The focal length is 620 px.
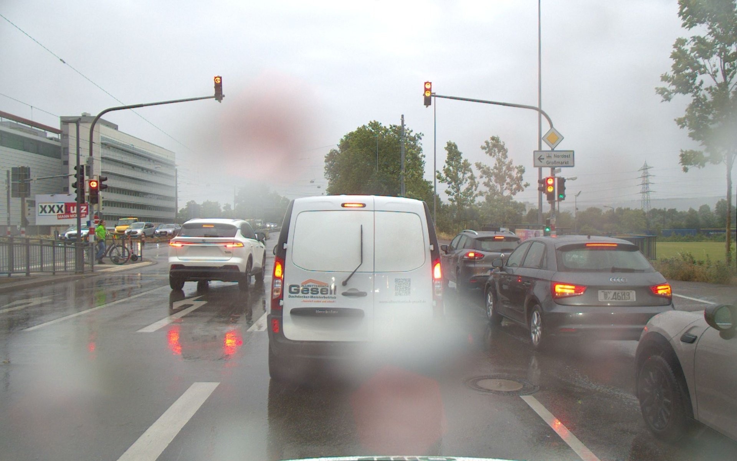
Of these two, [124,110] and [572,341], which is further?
[124,110]

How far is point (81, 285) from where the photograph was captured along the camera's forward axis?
19222 millimetres

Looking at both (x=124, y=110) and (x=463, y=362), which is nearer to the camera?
(x=463, y=362)

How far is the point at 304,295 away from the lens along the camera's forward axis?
226 inches

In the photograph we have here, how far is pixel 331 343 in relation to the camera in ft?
18.6

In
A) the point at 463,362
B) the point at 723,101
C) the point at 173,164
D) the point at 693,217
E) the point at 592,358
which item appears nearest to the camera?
the point at 463,362

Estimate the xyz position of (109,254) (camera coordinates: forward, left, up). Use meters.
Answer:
(23.45, 10.04, -1.00)

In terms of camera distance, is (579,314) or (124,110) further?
(124,110)

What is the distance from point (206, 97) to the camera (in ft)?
75.0

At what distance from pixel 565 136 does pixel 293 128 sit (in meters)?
19.4

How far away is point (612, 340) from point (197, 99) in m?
19.0

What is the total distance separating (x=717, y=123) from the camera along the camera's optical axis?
16.9 metres

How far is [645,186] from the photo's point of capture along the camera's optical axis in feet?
73.3

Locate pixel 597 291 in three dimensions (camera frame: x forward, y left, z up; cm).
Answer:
(726, -262, -72)

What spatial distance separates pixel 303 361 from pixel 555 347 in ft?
11.2

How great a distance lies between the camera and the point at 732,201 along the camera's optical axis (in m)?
16.7

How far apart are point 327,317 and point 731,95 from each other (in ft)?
53.9

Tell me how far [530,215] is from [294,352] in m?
19.1

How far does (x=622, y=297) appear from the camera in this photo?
7327mm

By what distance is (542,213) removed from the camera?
97.1ft

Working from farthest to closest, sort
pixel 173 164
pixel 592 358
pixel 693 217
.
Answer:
1. pixel 693 217
2. pixel 173 164
3. pixel 592 358

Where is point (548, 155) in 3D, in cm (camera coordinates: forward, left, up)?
(2315, -650, 254)

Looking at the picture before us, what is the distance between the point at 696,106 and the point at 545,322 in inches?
498
